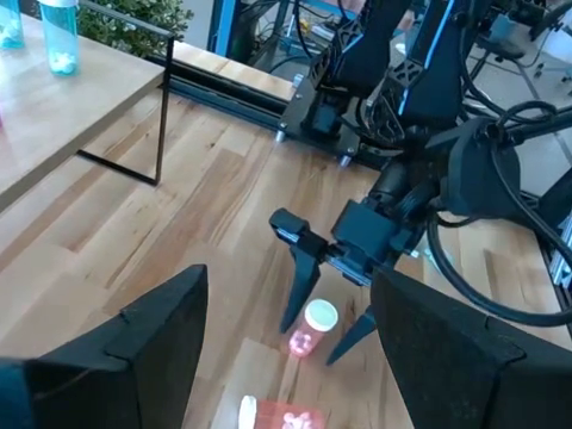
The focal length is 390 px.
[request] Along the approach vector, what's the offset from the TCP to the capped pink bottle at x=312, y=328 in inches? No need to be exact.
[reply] 7 inches
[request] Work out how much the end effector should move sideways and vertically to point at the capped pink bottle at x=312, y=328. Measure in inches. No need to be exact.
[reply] right 1 inch, then down 5 inches
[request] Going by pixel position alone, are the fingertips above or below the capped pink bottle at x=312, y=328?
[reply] above
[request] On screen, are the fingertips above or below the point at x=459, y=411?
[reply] above
